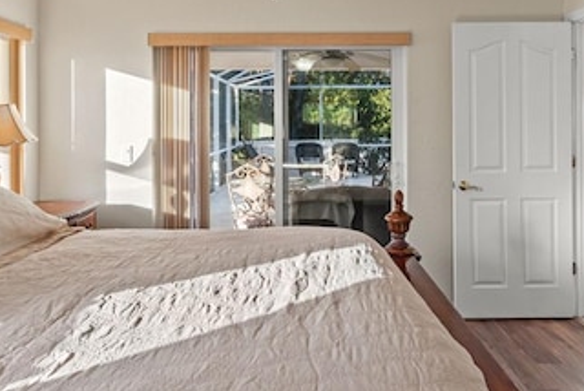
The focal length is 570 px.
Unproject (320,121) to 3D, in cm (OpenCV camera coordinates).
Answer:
(21, -55, 413)

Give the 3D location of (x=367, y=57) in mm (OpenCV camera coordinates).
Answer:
(557, -1012, 4028)

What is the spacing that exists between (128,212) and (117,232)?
1.55m

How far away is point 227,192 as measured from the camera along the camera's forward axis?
169 inches

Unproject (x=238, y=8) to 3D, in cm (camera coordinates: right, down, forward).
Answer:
(-38, -132, 389)

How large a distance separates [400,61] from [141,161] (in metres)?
1.98

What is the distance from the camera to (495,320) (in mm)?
3973

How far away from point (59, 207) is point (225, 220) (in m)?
1.17

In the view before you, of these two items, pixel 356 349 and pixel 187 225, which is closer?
pixel 356 349

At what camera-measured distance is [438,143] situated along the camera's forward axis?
13.1 feet

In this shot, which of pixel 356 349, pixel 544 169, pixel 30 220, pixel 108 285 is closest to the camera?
pixel 356 349

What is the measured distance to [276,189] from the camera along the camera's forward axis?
13.7 feet

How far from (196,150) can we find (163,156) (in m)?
0.23

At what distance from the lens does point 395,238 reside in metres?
2.44

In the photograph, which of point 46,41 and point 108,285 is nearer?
point 108,285

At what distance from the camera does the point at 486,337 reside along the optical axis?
3691 millimetres

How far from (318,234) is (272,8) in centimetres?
214

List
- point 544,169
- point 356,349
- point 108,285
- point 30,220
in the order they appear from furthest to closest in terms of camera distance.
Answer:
1. point 544,169
2. point 30,220
3. point 108,285
4. point 356,349

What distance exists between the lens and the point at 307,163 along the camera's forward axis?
4179mm

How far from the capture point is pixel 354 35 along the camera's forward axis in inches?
152

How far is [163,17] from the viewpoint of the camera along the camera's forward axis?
3.91 metres

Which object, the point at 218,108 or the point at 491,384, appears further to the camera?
the point at 218,108

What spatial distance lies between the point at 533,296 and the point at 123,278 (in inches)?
122
